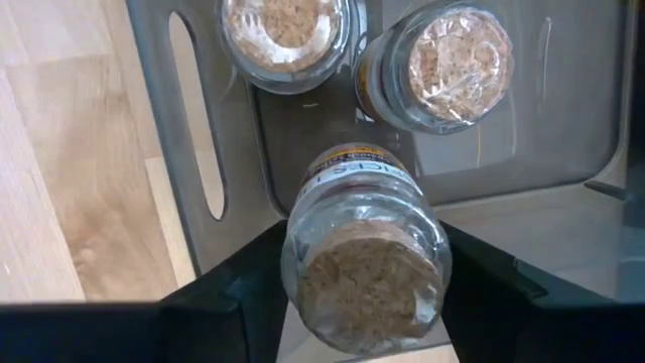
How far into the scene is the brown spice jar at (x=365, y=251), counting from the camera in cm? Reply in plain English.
The camera sees the brown spice jar at (x=365, y=251) at a depth of 6.5 cm.
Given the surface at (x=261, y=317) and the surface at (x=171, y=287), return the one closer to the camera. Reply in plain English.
In the comparison between the surface at (x=261, y=317) and the surface at (x=171, y=287), the closer to the camera is the surface at (x=261, y=317).
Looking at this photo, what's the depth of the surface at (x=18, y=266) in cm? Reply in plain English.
The camera is separated from the surface at (x=18, y=266) by 16.3 cm.
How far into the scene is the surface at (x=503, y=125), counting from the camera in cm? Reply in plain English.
The distance from the camera to the surface at (x=503, y=125) is 16.2 cm.
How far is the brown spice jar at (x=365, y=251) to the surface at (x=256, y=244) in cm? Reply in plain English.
The distance of the brown spice jar at (x=365, y=251) from the surface at (x=256, y=244) is about 3.4 cm.
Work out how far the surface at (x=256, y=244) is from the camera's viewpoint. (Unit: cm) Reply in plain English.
The image puts the surface at (x=256, y=244) at a depth of 8.7 cm.
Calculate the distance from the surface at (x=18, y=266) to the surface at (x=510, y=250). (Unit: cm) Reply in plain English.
A string stretched from the surface at (x=18, y=266) to the surface at (x=510, y=250) would measure 25.4 cm.
